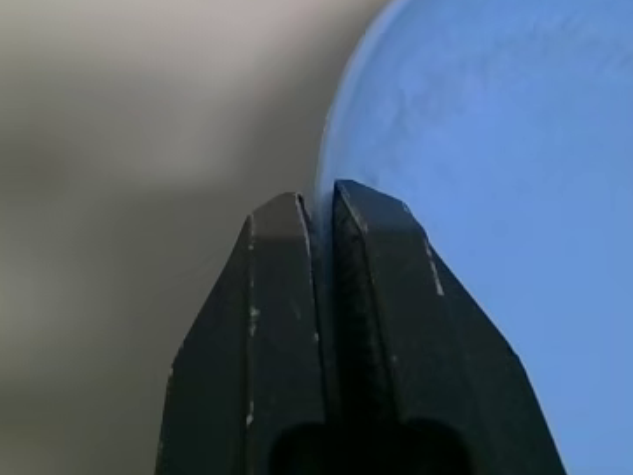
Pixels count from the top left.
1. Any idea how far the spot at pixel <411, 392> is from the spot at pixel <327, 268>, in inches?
1.0
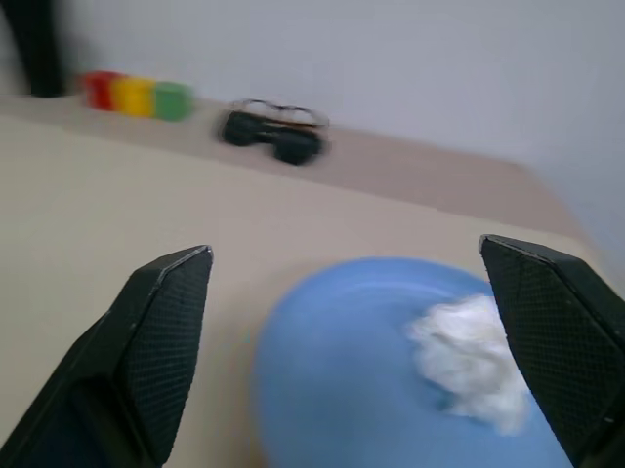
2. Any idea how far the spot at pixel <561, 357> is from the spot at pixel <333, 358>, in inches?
6.1
